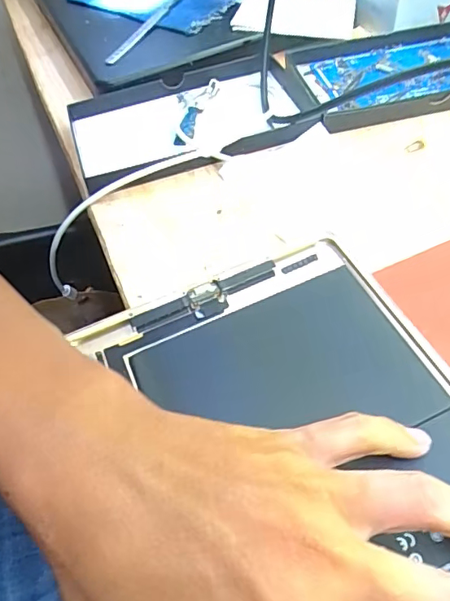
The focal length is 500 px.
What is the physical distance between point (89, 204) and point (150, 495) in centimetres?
24.3

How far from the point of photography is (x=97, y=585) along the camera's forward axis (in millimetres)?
145

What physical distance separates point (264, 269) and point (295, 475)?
0.440 ft

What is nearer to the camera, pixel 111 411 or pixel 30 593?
pixel 111 411

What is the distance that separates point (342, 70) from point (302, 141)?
0.093 meters

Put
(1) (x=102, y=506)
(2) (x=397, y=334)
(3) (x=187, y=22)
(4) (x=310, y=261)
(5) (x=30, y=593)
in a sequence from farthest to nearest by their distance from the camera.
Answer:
(3) (x=187, y=22) → (5) (x=30, y=593) → (4) (x=310, y=261) → (2) (x=397, y=334) → (1) (x=102, y=506)

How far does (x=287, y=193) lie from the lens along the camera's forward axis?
366 millimetres

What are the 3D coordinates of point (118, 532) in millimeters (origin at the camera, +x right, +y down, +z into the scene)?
(-30, 66, 147)

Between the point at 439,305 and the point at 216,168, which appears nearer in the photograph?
the point at 439,305

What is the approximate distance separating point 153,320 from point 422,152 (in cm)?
22.2

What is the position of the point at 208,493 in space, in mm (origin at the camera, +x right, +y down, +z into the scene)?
(-5, 58, 153)

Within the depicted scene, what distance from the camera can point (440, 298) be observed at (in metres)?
0.254

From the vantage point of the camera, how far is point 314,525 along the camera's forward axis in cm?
15.0

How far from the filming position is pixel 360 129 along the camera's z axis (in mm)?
356

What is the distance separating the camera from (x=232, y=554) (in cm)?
14.3

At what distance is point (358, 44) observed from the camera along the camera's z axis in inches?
15.94

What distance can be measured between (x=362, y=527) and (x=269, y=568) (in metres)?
0.037

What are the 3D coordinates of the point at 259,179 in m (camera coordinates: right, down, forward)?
(0.026, -0.088, 0.357)

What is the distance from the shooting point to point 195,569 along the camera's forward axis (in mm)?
142

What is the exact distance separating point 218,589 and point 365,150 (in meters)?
0.307

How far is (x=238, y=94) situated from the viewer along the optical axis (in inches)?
15.76

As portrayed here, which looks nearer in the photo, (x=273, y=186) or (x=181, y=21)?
(x=273, y=186)

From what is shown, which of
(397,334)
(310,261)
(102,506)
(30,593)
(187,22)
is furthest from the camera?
(187,22)
